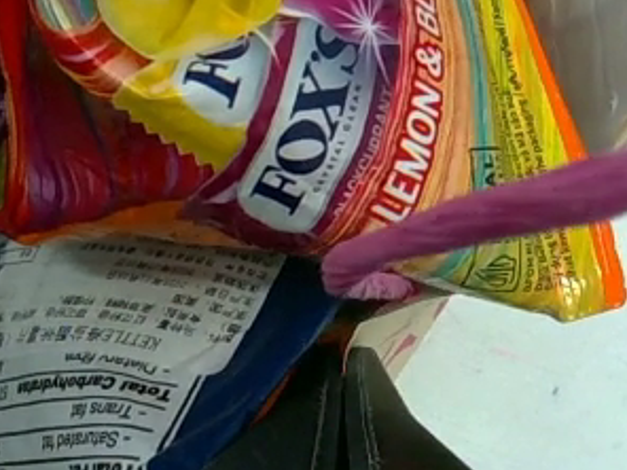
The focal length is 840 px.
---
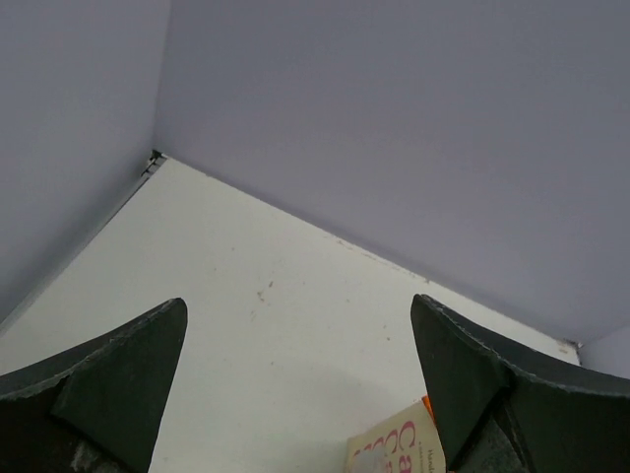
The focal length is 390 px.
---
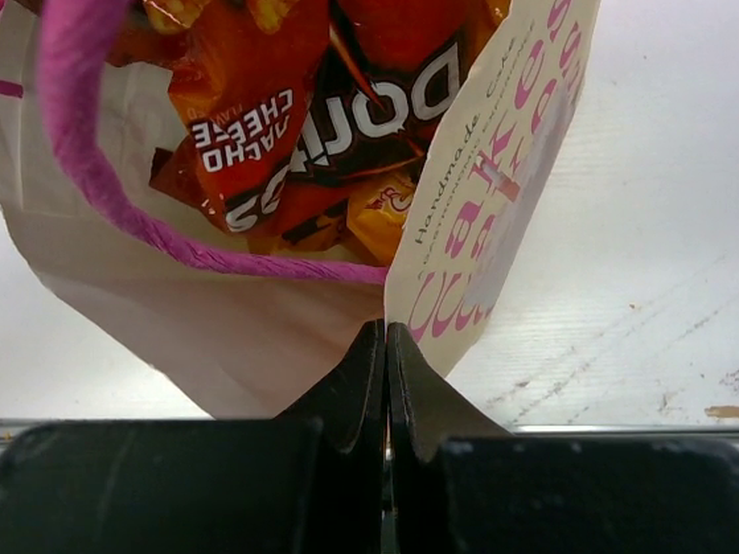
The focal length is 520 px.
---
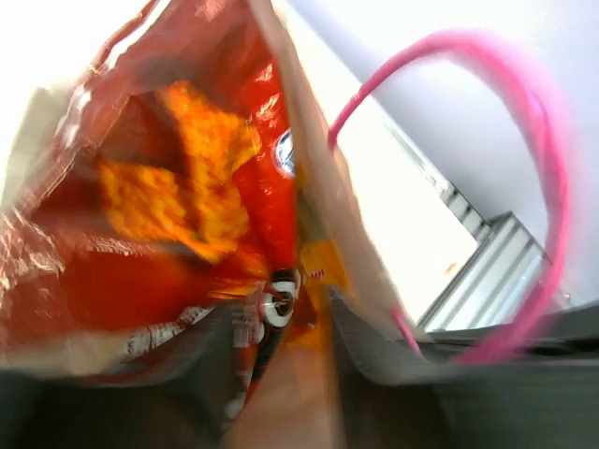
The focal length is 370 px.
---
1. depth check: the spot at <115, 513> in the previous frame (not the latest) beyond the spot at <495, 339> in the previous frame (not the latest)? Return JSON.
{"estimate": false}
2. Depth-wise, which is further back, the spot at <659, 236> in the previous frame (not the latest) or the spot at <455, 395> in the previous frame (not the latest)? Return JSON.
{"estimate": "spot at <659, 236> in the previous frame (not the latest)"}
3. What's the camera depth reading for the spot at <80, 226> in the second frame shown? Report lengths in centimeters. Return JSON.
{"estimate_cm": 65.0}
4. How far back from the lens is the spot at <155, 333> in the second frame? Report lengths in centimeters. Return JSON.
{"estimate_cm": 11.8}
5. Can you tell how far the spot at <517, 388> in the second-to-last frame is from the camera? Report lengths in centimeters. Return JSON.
{"estimate_cm": 38.1}
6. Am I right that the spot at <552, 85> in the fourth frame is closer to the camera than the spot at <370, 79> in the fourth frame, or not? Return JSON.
{"estimate": true}
